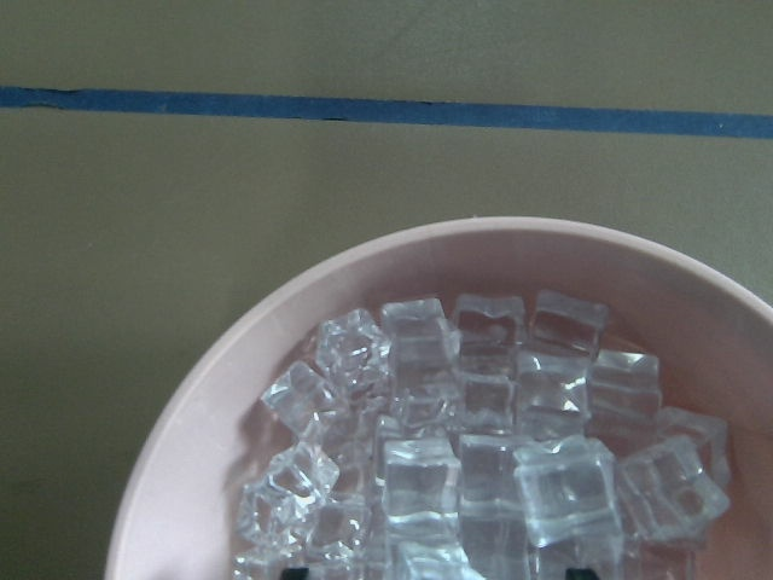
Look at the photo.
[request] Measure the width of the ice at x=669, y=498 from the image.
[reply] about 2.7 cm
